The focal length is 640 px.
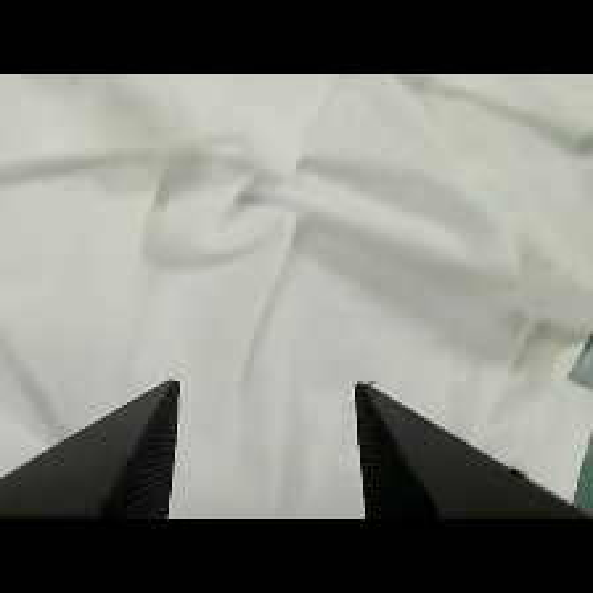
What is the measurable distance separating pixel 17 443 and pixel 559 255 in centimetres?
33.7

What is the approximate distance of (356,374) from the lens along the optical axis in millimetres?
348

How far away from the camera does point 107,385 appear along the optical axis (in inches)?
11.02

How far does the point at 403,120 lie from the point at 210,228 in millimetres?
120

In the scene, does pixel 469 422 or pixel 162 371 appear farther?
pixel 469 422

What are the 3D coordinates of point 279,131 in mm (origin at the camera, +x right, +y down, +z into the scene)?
(1, -81, 294)

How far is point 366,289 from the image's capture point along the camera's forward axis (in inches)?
13.36

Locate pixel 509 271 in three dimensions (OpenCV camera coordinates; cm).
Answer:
(14.3, -2.2, 39.0)

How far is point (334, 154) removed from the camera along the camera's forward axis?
0.311m

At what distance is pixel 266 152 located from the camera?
0.293 meters

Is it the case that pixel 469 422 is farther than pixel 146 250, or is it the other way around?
pixel 469 422

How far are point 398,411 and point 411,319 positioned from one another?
265 millimetres

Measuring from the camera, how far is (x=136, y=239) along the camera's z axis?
0.893 ft

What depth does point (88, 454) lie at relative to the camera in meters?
0.082

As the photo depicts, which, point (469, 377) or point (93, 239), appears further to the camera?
point (469, 377)

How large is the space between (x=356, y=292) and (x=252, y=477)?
0.363 feet

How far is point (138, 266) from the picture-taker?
27.5cm

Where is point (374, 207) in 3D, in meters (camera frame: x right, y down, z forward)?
(0.051, -0.051, 0.330)

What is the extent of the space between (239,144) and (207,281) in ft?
0.210

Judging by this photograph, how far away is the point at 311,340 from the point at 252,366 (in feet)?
0.114

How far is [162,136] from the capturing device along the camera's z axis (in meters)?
0.268
